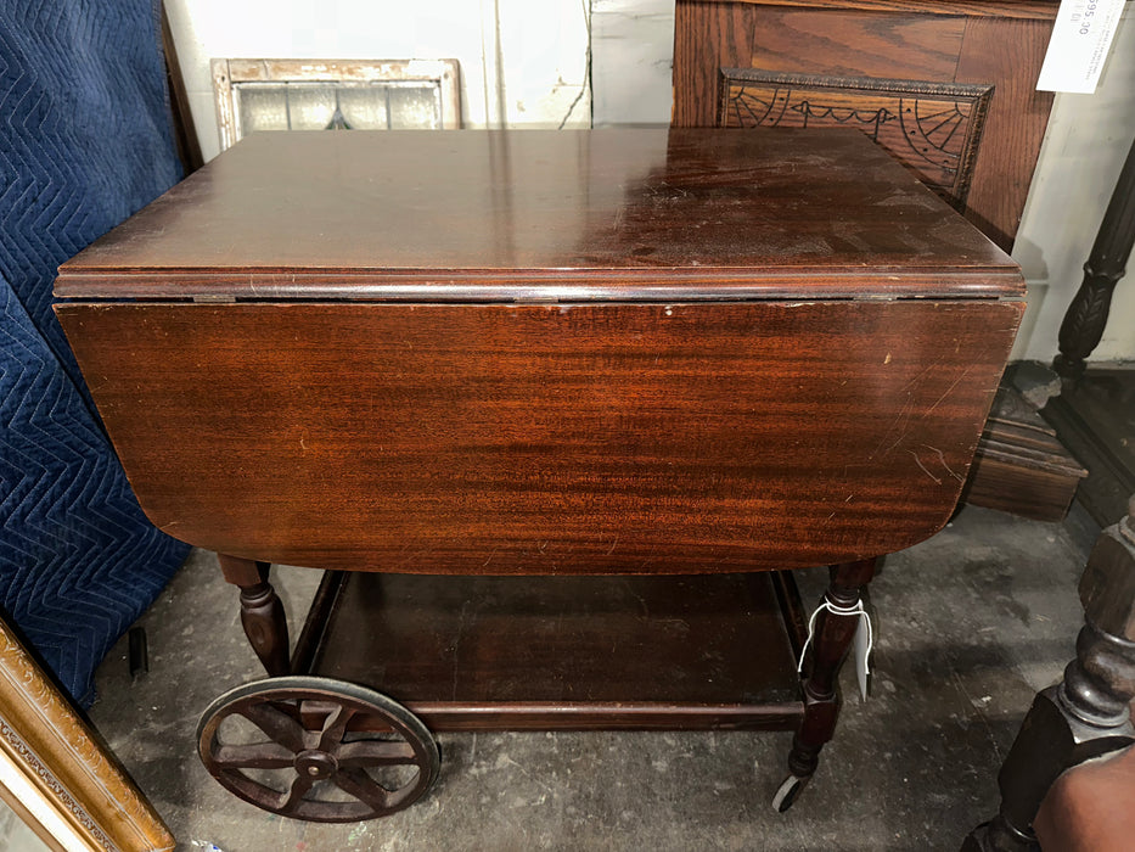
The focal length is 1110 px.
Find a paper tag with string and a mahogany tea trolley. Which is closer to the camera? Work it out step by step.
Paper tag with string: at (857, 644), depth: about 106.9 cm
Mahogany tea trolley: at (538, 429), depth: about 83.4 cm
Depths: 83.4 < 106.9
Closer to the camera: mahogany tea trolley
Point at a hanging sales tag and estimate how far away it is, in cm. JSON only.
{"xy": [863, 651], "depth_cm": 103.6}
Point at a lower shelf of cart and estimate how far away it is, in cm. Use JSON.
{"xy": [567, 649], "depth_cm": 115.4}
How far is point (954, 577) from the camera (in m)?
1.38
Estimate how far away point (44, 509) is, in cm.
112.7
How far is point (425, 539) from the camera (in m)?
0.89
